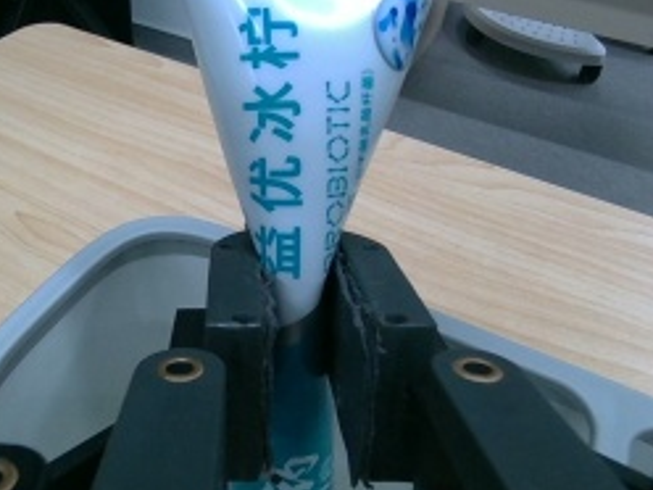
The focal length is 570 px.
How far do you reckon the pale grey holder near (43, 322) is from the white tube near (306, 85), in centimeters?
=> Somewhere around 8.0 cm.
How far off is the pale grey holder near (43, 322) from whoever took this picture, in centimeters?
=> 11.8 cm.
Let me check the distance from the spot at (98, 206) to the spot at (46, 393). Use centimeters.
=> roughly 18.9 cm
